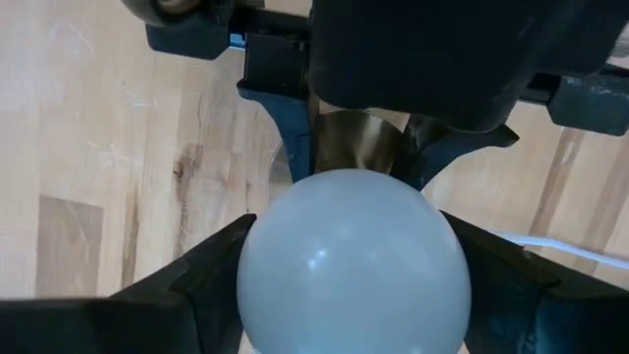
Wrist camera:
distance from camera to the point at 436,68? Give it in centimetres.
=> I'd estimate 6.3 centimetres.
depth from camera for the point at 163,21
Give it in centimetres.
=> 10.5 centimetres or so.
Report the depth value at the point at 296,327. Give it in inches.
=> 2.9 inches, roughly.
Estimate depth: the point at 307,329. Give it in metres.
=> Maybe 0.072 metres.
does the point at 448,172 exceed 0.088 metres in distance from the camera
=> yes
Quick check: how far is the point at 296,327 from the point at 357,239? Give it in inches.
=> Roughly 1.0 inches.
